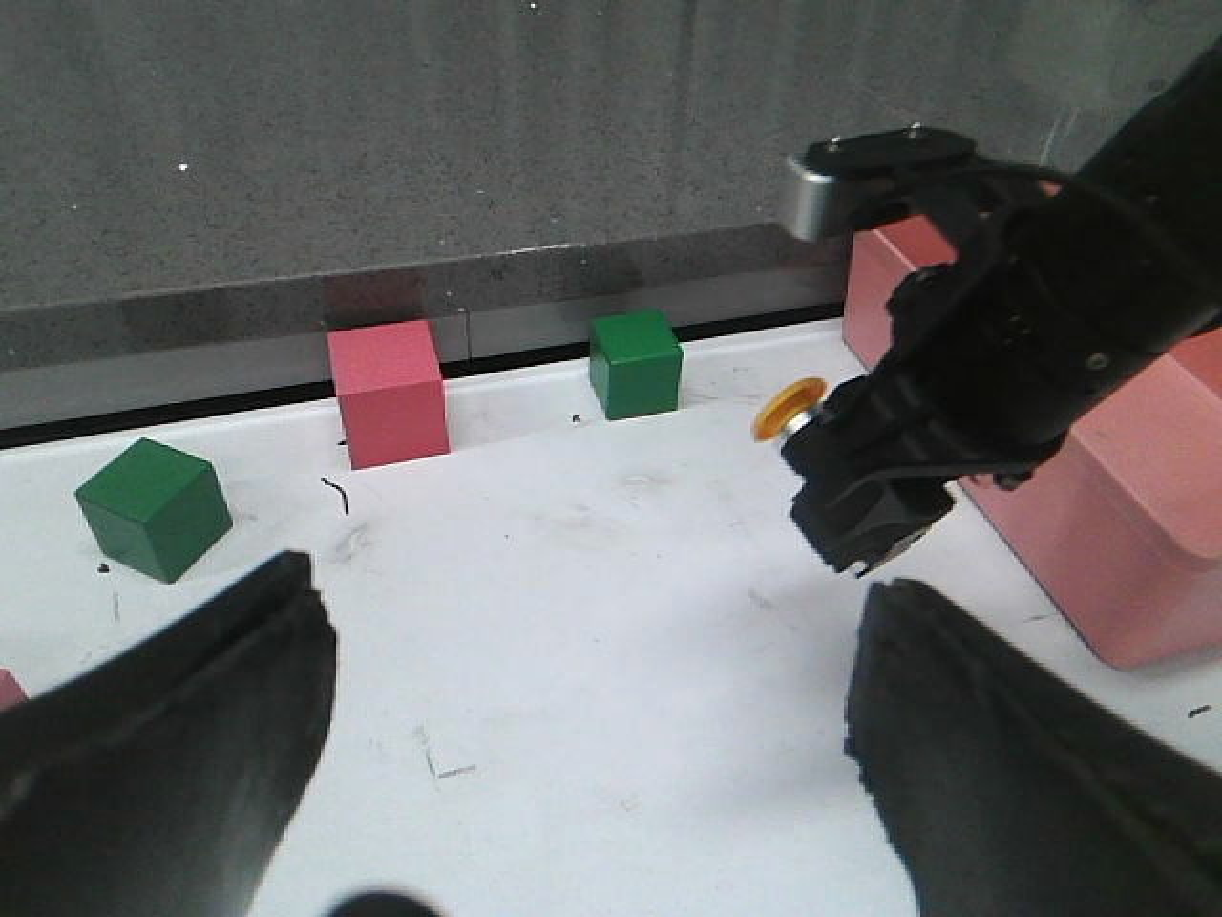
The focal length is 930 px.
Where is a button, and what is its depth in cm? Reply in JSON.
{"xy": [787, 407], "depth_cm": 37.0}
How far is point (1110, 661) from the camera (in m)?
0.475
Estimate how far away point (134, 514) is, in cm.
46.6
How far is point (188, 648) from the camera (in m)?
0.082
